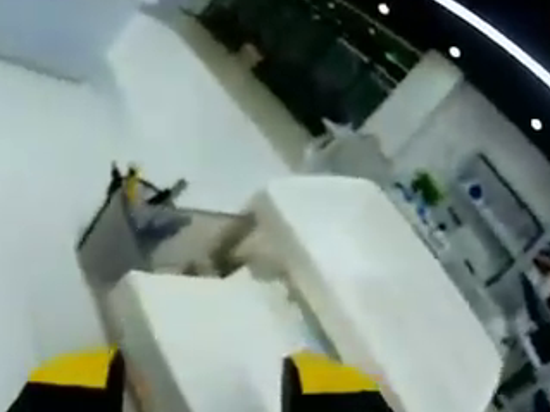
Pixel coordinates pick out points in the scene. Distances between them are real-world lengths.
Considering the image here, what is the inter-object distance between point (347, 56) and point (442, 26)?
1549 mm

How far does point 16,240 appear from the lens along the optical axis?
31.2cm

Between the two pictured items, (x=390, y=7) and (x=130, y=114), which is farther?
(x=390, y=7)

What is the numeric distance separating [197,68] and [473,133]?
14.874ft

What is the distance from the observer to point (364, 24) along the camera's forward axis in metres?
4.941

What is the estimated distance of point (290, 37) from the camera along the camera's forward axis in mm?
5466

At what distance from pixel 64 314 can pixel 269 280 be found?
0.698 feet

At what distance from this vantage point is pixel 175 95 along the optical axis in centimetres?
93.8

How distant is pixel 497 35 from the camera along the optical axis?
109.95 inches

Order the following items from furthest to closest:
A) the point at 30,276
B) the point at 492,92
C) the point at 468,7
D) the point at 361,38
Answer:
the point at 361,38
the point at 492,92
the point at 468,7
the point at 30,276

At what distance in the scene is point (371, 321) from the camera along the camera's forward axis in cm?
21.1

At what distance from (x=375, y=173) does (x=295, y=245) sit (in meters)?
2.166

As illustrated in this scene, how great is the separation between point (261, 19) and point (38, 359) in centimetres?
631.0

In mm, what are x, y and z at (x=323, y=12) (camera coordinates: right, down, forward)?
(865, -3003, 5177)

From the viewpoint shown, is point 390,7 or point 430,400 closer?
point 430,400

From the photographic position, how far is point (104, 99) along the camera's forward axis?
659 millimetres

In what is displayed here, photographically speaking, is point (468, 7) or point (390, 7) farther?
point (390, 7)

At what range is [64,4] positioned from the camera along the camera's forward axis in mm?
480

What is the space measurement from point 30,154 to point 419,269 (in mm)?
480

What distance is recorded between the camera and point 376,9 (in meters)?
4.748

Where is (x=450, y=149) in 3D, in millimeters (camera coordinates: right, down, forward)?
(2532, -759, 4745)

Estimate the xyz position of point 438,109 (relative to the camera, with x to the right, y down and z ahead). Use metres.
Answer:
(2.413, -1.332, 4.791)

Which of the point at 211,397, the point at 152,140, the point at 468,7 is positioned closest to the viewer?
the point at 211,397
